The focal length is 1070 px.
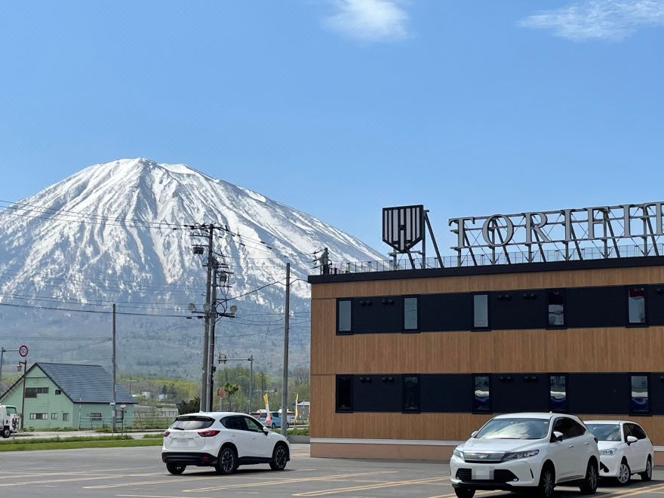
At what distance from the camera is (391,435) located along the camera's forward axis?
43.6m

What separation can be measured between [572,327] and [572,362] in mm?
1317

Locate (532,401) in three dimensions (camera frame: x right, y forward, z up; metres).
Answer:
(7.73, 41.33, -5.87)

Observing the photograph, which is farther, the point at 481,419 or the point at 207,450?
the point at 481,419

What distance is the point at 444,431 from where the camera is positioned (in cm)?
4263

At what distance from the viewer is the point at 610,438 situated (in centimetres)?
2766

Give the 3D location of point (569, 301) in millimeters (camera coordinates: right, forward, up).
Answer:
(9088, 41012, -2009)

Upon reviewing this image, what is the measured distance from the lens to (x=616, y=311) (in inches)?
1576

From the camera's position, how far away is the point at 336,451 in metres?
44.7

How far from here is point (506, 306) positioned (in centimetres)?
4215

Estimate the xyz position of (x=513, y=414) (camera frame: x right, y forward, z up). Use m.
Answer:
(4.01, 23.70, -3.66)

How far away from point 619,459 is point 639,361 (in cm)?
1361

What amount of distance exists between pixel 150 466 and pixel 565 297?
1682cm

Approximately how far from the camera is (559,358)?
40.9 meters

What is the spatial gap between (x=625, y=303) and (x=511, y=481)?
2027cm

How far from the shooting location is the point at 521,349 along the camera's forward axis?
4168 cm

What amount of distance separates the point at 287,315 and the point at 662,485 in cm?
3532

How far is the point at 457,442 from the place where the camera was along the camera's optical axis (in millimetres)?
42098

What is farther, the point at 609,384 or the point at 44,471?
the point at 609,384

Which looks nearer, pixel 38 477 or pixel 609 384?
pixel 38 477

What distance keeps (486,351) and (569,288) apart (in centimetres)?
413
